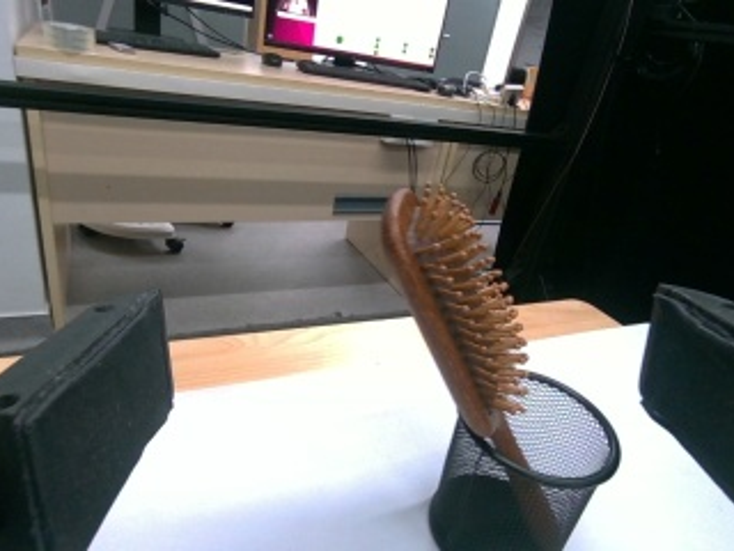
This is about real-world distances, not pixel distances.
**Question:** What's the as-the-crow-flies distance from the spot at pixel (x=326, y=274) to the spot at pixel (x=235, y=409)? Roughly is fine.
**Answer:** 1.6 metres

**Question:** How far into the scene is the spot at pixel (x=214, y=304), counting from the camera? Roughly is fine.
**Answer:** 1.6 metres

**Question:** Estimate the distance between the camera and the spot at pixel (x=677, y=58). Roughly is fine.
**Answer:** 1.3 metres

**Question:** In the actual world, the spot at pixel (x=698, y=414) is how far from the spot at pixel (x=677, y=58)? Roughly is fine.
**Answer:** 1.5 metres

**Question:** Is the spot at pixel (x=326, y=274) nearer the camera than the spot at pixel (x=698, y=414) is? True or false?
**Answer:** false

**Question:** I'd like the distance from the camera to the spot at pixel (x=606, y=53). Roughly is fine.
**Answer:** 1.3 metres

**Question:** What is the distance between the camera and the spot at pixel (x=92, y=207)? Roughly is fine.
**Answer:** 1.3 metres

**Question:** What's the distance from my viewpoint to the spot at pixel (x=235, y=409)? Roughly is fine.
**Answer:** 0.4 metres

